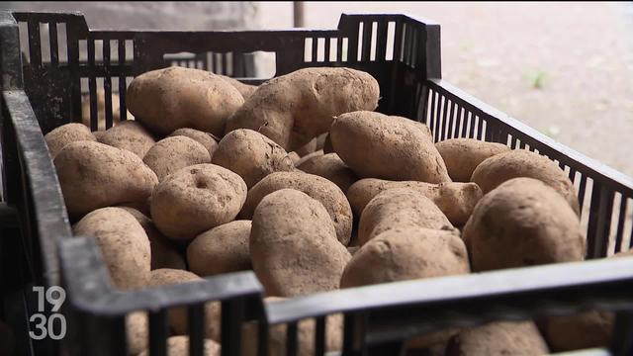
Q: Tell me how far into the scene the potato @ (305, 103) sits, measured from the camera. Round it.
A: 39 in
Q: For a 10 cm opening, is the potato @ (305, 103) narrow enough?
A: yes
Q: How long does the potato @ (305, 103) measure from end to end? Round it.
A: 5 in
